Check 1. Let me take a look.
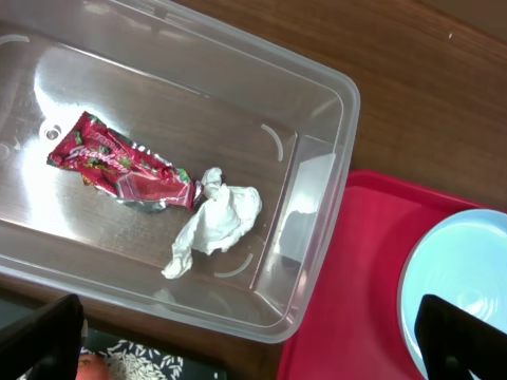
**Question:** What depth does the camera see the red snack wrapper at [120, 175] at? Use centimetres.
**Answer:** 27.4cm

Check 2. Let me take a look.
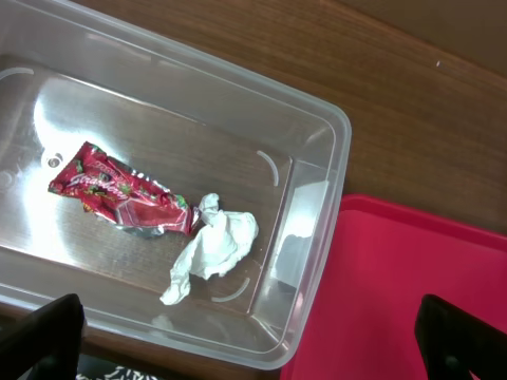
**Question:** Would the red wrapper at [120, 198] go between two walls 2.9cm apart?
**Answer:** Nope

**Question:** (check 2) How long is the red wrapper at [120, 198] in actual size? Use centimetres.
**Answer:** 11.3cm

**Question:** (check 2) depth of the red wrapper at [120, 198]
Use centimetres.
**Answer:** 28.5cm

